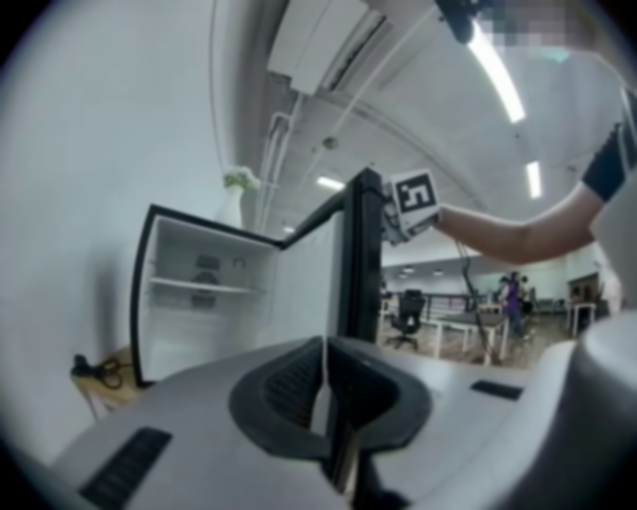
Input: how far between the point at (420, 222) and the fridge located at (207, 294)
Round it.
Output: 67 centimetres.
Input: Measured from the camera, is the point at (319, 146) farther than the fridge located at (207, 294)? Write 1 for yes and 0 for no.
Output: 1
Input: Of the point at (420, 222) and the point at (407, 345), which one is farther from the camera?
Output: The point at (407, 345).
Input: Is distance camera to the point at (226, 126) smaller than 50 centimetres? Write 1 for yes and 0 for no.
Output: 0
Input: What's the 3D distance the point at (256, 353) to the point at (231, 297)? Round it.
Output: 61 centimetres.
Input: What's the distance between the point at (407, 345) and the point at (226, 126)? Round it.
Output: 435 centimetres.
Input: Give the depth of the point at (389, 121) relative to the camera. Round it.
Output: 186 centimetres.
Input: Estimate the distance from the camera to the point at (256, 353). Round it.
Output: 8 centimetres.
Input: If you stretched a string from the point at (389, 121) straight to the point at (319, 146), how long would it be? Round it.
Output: 139 centimetres.
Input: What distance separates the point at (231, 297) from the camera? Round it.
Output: 59 centimetres.
